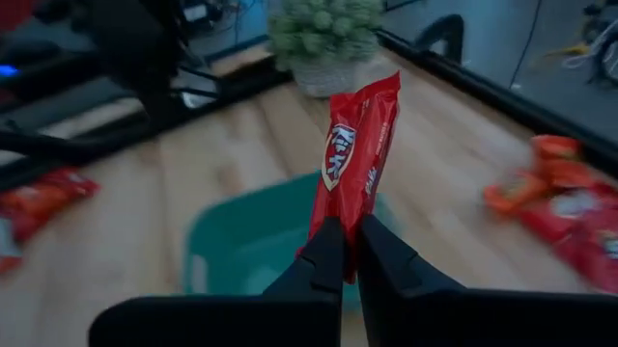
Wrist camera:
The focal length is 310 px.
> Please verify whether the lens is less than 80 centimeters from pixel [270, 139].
Yes
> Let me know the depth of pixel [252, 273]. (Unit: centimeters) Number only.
27.9
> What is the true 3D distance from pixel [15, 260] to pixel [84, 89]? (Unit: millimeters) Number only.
428
